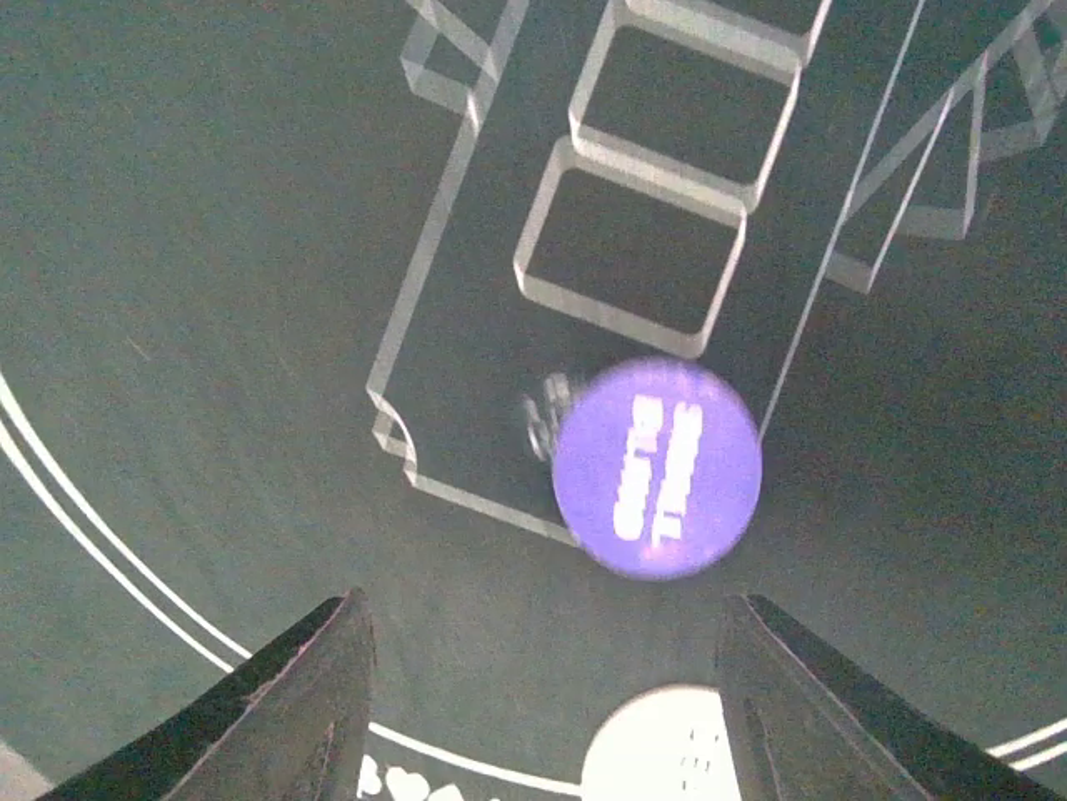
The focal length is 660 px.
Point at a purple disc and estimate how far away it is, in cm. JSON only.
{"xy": [657, 468], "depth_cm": 14.4}
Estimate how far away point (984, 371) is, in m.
0.150
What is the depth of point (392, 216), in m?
0.147
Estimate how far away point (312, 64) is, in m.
0.145
